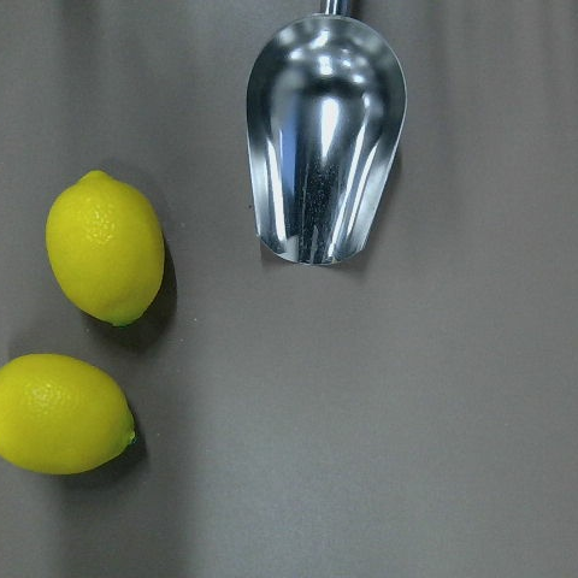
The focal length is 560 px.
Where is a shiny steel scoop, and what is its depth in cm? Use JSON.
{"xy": [326, 84], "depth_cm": 33.9}
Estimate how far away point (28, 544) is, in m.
0.373
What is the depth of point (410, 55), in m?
0.379
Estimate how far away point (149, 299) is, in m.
0.338
